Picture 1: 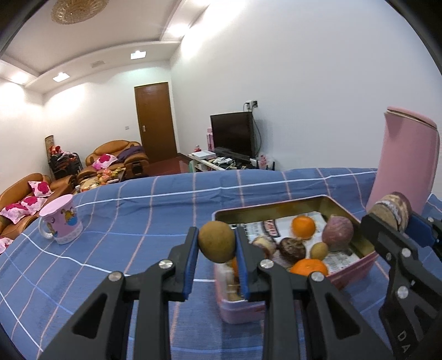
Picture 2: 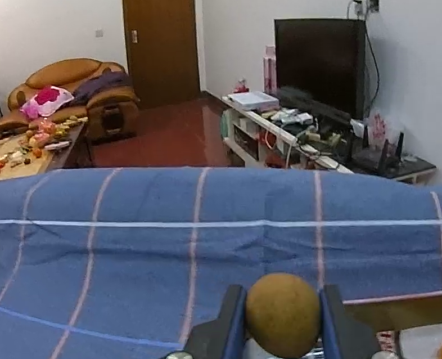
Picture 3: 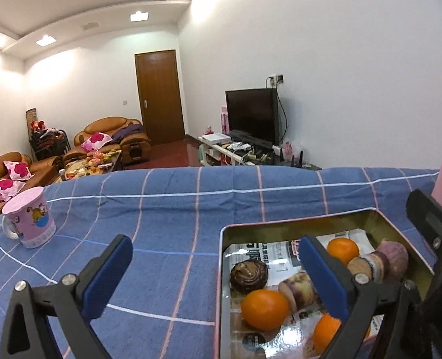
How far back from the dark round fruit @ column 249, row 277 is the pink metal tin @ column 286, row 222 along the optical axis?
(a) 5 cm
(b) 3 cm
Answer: (b)
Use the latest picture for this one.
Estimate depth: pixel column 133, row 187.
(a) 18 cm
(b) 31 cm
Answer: (b)
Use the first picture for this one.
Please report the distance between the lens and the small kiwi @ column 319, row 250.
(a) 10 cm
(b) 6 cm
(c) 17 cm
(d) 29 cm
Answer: (c)
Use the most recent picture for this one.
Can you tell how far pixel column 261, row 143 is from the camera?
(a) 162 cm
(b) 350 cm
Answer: (a)
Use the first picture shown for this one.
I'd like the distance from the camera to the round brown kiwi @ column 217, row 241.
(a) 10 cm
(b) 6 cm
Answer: (a)
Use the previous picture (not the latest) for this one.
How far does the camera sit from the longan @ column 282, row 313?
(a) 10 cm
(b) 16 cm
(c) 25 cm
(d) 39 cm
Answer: (a)
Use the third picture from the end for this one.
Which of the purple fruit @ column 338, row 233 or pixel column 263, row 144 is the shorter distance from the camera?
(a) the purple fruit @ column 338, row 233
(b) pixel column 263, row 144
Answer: (a)
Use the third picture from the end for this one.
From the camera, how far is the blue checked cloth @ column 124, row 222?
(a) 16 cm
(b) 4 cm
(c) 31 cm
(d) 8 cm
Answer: (c)
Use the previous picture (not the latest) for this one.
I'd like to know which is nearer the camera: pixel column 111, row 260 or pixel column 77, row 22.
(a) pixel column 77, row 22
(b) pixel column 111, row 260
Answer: (b)
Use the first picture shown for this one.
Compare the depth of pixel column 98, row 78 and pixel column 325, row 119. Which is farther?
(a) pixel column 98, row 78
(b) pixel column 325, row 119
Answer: (a)
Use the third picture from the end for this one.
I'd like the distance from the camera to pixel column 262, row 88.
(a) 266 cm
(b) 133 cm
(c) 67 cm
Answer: (b)
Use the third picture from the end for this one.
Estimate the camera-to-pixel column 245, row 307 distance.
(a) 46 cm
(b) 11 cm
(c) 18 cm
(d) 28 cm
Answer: (b)
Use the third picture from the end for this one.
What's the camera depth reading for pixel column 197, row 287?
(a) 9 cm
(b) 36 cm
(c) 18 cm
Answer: (c)
